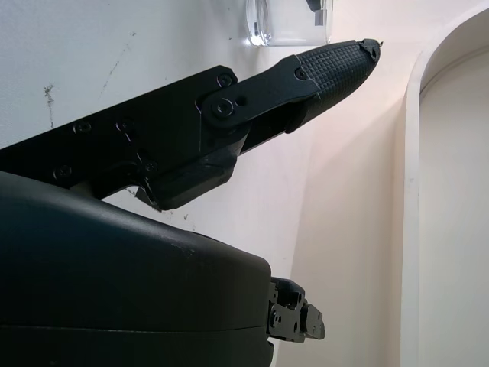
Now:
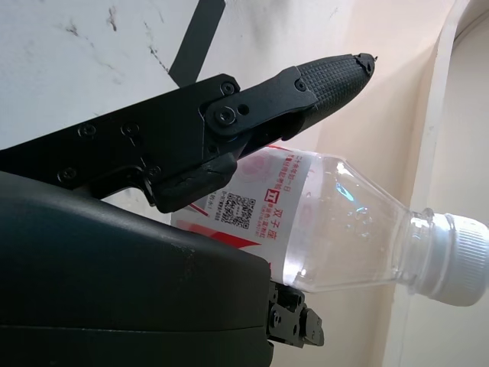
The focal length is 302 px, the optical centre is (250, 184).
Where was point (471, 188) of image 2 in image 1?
[459, 235]
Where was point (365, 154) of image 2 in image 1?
[350, 206]
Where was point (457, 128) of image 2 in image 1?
[435, 175]
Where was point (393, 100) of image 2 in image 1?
[370, 152]
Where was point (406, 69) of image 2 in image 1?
[379, 122]
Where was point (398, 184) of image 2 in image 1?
[386, 236]
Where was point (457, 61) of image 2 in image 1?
[425, 112]
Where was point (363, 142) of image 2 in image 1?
[346, 195]
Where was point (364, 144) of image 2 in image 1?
[347, 197]
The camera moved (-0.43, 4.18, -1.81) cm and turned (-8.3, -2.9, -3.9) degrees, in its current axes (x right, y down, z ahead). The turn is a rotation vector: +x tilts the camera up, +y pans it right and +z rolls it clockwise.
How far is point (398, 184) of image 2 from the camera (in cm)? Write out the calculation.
Same point in image 1: (386, 236)
Lens distortion: small
Corrected for the turn = (386, 236) rotated by (8.3, 2.9, 3.9) degrees = (400, 202)
Parallax in y = 202 - 184 = 18 px
Pixels from centre = 202 - 184 = 18 px
Depth = (focal length · move down - pixels from centre · move ahead) / parallax = (302 · 4.18 - 18 · (-1.81)) / 18 = (1262.36 - (-32.58)) / 18 = 1294.94 / 18 = 71.9 cm
